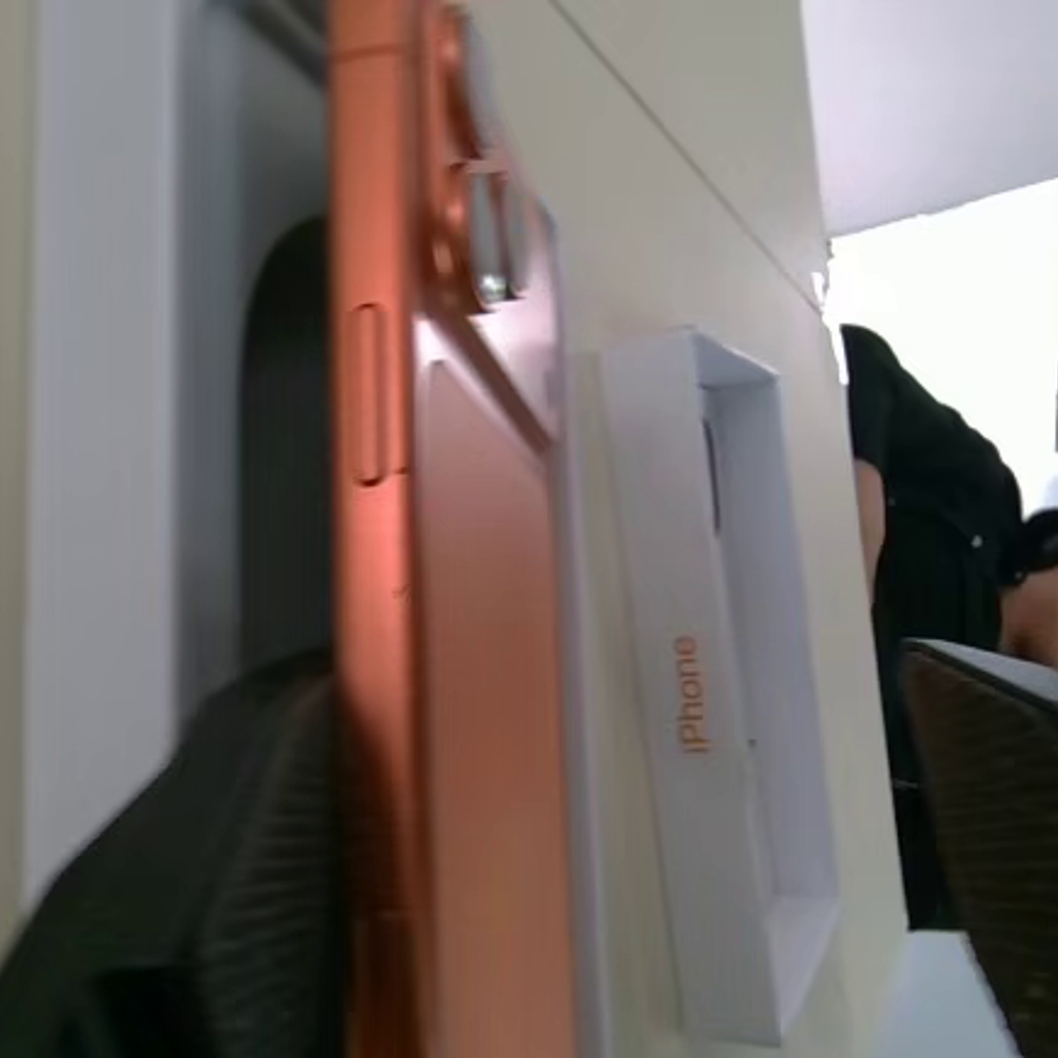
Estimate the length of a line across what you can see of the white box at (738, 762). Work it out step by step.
Actual size: about 19.6 cm
Endpoints: (685, 332), (773, 1044)
Size in the image = sqrt((773 - 685)^2 + (1044 - 332)^2) = 717 px
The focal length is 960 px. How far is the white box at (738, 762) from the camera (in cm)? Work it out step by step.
Distance from the camera = focal length * actual size / size in the image = 960 * 19.6 / 717 = 26.2 cm
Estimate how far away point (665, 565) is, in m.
0.263
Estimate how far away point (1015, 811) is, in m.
0.078
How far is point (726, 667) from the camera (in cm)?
25.8
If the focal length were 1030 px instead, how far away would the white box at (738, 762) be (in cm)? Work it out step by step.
Distance from the camera = focal length * actual size / size in the image = 1030 * 19.6 / 717 = 28.2 cm
